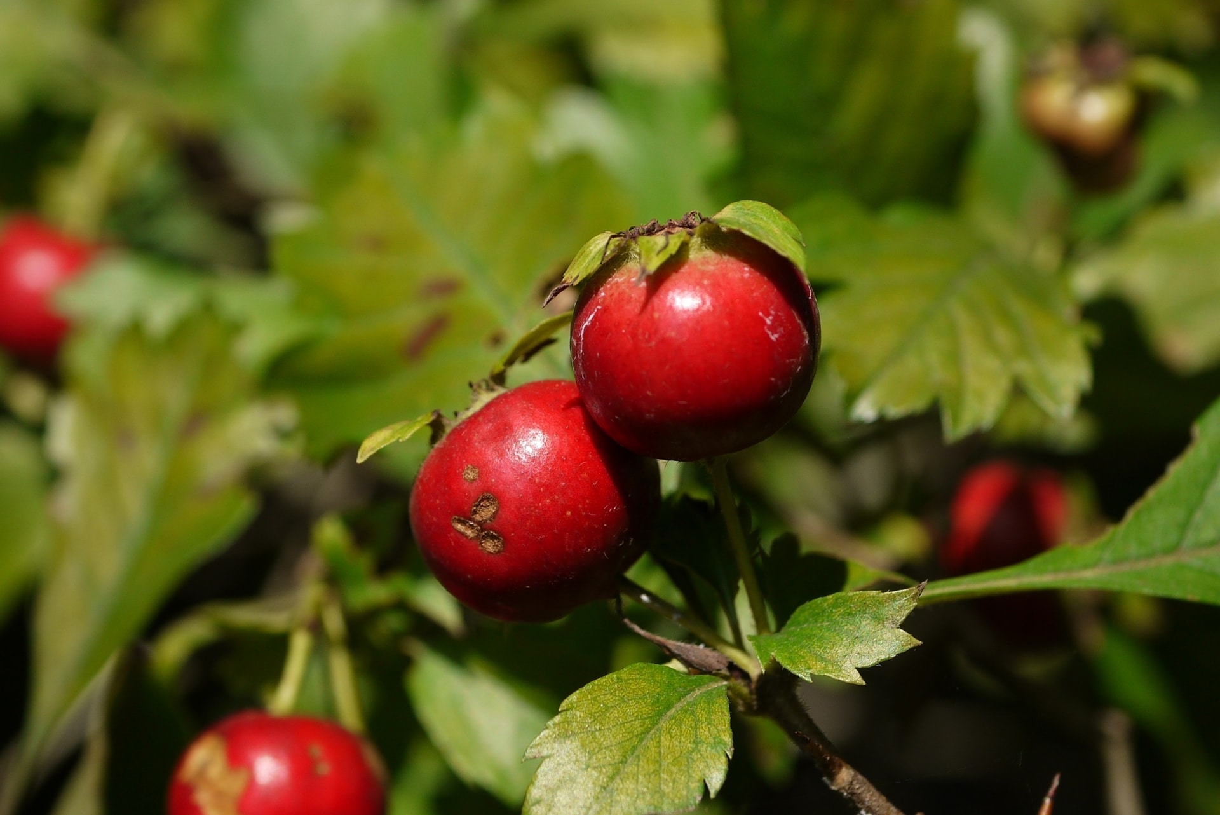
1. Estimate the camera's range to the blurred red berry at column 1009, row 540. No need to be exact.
6 in.
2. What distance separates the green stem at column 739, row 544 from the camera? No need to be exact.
4 in.
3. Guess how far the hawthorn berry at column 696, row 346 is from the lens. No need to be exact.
3 in.
